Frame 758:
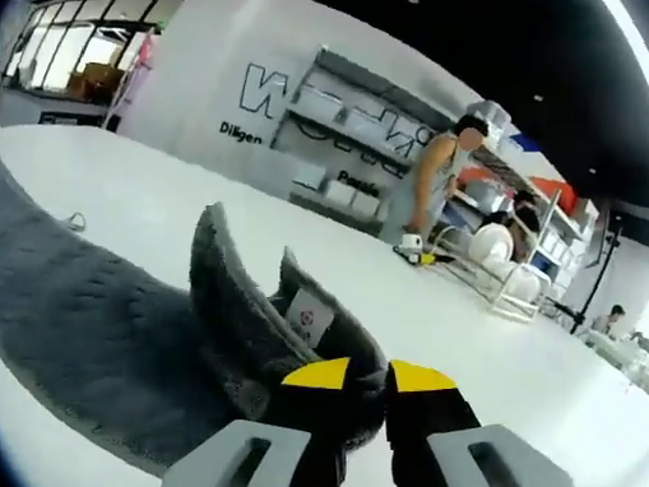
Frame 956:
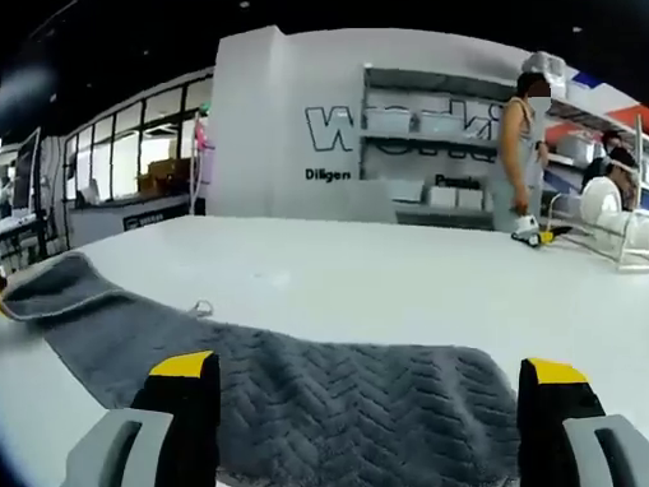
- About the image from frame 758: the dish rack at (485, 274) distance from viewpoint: 75 cm
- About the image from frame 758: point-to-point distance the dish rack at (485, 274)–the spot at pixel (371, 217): 168 cm
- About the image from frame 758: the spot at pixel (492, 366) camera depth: 35 cm
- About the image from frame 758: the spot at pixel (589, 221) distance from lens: 276 cm
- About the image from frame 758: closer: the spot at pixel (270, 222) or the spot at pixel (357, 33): the spot at pixel (270, 222)
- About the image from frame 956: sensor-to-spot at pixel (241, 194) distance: 273 cm
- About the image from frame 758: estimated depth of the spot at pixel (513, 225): 154 cm
